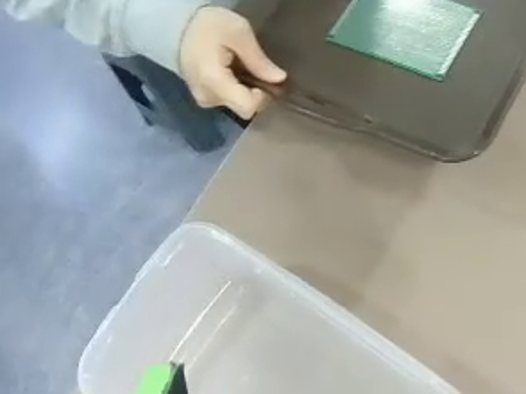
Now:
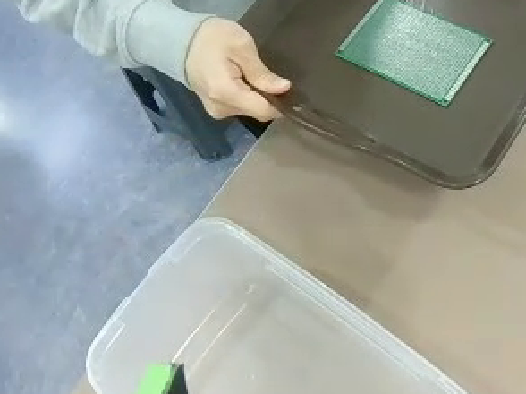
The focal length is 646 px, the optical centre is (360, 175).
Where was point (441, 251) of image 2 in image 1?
[429, 244]
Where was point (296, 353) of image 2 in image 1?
[288, 353]
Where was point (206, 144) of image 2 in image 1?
[197, 135]
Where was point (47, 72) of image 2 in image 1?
[36, 71]
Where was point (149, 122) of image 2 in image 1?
[140, 116]
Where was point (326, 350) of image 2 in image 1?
[318, 349]
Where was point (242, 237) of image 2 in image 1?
[226, 241]
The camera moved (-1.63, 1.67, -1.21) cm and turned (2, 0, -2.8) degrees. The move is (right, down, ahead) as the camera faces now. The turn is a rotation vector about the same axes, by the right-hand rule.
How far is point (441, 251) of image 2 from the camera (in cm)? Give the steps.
Match in image 1: (429, 244)
Lens distortion: small
With the camera's turn undone = (429, 244) rotated by (-2, 0, 2.8) degrees = (425, 270)
Parallax in y = 270 - 251 = 19 px
Pixels from centre = 270 - 175 = 95 px
Depth = (focal length · move down - pixels from centre · move ahead) / parallax = (646 · 1.67 - 95 · (-1.21)) / 19 = (1078.82 - (-114.95)) / 19 = 1193.77 / 19 = 62.8 cm
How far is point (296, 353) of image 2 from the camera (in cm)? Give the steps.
Match in image 1: (288, 353)
Lens distortion: too large to triangulate
Estimated depth ≈ 62.0 cm
